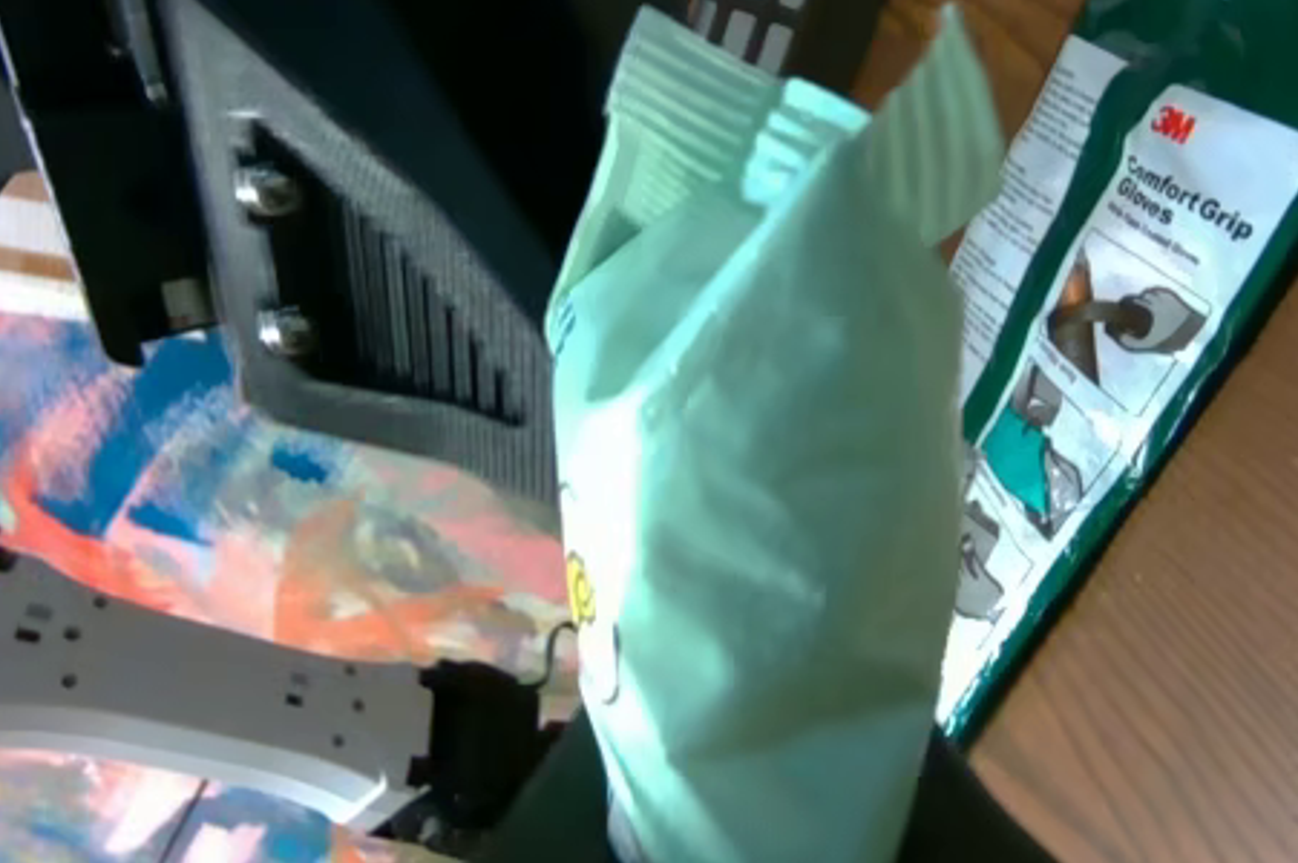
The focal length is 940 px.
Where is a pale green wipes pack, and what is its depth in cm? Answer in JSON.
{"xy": [755, 317], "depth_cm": 6.2}
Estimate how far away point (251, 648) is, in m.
0.41
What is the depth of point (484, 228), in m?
0.10
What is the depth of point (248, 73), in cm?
10.4
